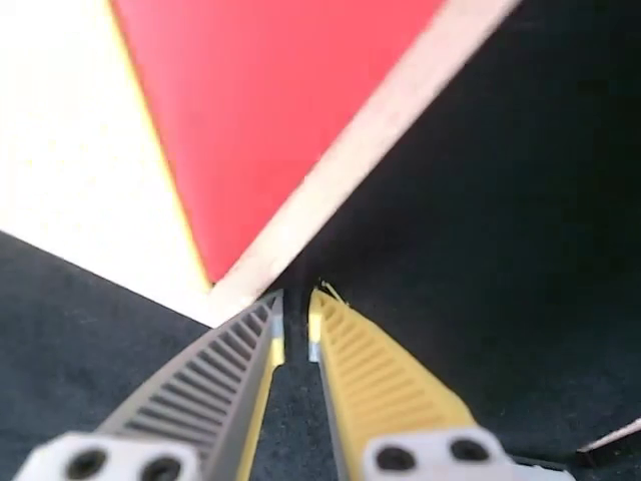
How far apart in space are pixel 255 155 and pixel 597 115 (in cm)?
7.4

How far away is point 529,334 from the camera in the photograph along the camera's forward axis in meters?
0.13

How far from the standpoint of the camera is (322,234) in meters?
0.11

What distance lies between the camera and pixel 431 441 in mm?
73

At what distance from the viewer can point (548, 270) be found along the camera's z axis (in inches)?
4.71

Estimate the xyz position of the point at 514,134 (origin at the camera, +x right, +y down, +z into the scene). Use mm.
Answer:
(44, -22, 99)

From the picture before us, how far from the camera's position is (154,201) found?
4.15 inches

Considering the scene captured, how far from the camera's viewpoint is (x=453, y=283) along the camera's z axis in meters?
0.12

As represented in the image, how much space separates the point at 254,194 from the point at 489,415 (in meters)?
0.11

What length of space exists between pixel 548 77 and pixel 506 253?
43 millimetres

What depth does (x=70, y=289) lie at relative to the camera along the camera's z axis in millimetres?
117

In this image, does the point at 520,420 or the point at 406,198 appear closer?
the point at 406,198

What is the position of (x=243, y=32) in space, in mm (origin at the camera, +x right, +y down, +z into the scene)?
(-12, -38, 87)

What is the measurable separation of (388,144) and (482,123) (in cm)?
2.0

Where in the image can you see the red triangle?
[261, 111]

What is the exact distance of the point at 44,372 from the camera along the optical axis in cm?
13.2

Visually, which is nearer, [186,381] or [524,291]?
[186,381]

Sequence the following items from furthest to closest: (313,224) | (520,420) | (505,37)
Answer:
(520,420) → (313,224) → (505,37)
